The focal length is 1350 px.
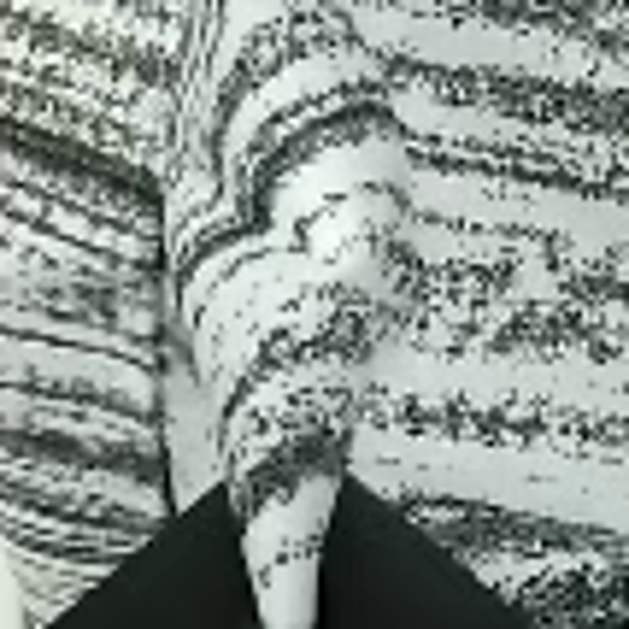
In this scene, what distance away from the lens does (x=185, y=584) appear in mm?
115

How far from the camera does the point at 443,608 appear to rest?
4.34 inches

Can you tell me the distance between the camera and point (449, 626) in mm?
107

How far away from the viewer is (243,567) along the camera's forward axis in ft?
0.40
